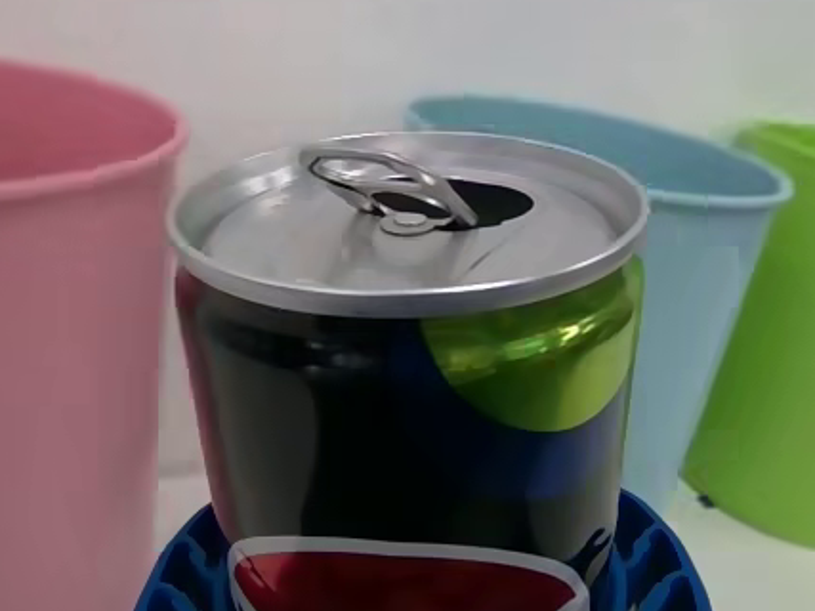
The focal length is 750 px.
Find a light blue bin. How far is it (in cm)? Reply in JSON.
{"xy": [709, 222], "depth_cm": 25.2}
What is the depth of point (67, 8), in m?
0.310
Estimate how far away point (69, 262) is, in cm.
17.6
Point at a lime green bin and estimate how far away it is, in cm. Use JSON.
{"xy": [800, 413], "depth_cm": 41.7}
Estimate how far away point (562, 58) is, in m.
0.411
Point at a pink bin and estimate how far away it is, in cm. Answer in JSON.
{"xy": [69, 197], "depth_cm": 16.8}
